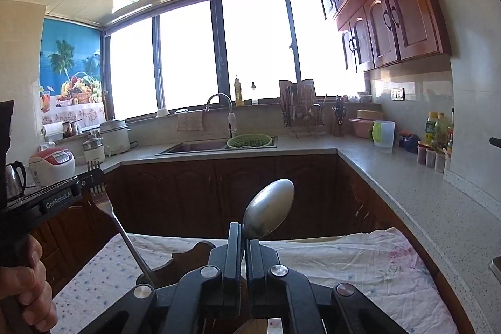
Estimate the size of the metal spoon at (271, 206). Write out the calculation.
Real size ≈ 3.8 cm
Edges: (242, 235), (293, 185)
Size in pixels = sqrt((293 - 242)^2 + (235 - 185)^2) = 71 px
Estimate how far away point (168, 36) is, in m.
1.745
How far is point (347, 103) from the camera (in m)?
1.465
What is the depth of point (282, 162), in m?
1.189
